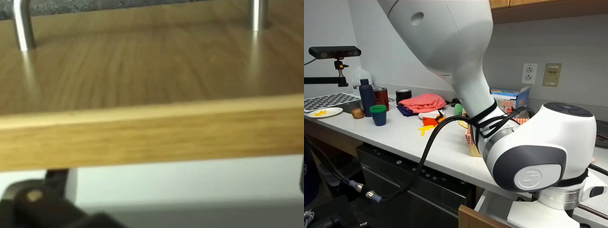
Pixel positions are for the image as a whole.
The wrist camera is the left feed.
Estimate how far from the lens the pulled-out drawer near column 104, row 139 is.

Roughly 0.122 meters

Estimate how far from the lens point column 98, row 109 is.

Roughly 0.123 meters

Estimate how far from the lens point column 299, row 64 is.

Roughly 0.145 meters

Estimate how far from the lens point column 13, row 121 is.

Roughly 0.120 meters

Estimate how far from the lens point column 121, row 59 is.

Roughly 0.165 meters

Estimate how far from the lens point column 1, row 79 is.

Roughly 0.152 meters

